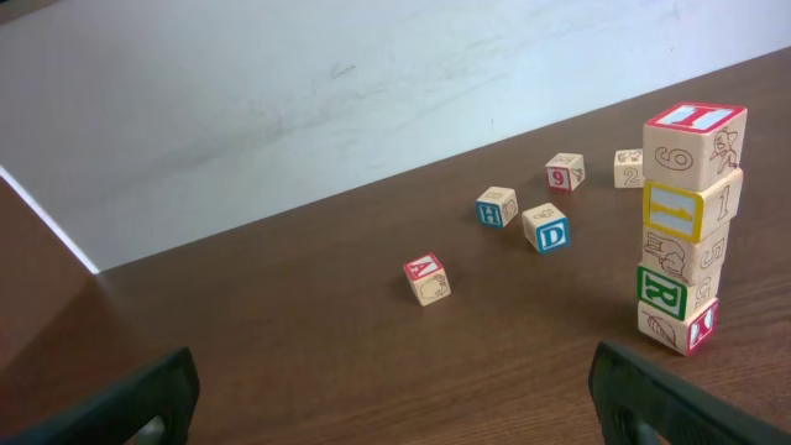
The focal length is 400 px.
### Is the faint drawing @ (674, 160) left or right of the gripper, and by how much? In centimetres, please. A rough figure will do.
13 centimetres to the right

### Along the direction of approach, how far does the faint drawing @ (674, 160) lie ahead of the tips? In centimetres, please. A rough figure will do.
approx. 11 centimetres

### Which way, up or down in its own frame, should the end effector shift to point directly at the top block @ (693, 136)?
up

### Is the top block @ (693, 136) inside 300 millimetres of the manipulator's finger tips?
yes

